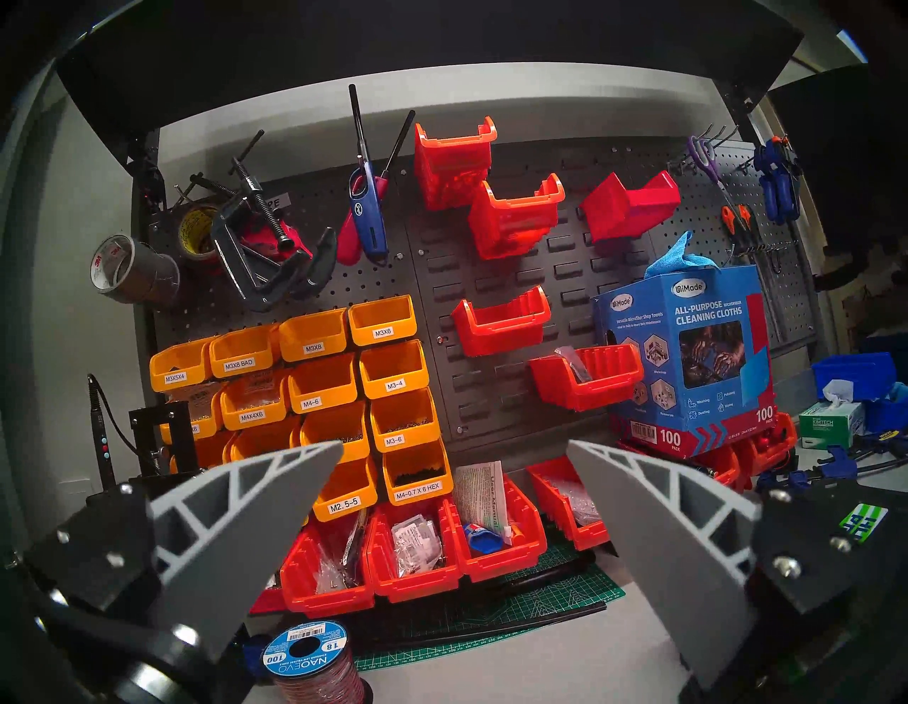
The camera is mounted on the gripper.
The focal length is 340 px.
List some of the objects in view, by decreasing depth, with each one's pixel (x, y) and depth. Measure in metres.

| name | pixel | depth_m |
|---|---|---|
| yellow plastic bin | [373, 322] | 0.552 |
| red plastic bin | [611, 210] | 0.528 |
| yellow plastic bin | [389, 370] | 0.525 |
| yellow plastic bin | [410, 418] | 0.506 |
| yellow plastic bin | [400, 467] | 0.504 |
| yellow plastic bin | [245, 350] | 0.501 |
| yellow plastic bin | [328, 382] | 0.497 |
| yellow plastic bin | [346, 422] | 0.490 |
| yellow plastic bin | [178, 366] | 0.490 |
| yellow plastic bin | [311, 336] | 0.482 |
| red plastic bin | [614, 370] | 0.480 |
| red plastic bin | [448, 172] | 0.461 |
| red plastic bin | [504, 227] | 0.454 |
| green cutting mat | [448, 612] | 0.445 |
| red plastic bin | [555, 505] | 0.427 |
| red plastic bin | [517, 323] | 0.421 |
| red plastic bin | [529, 542] | 0.396 |
| red plastic bin | [381, 564] | 0.379 |
| wire spool | [313, 663] | 0.280 |

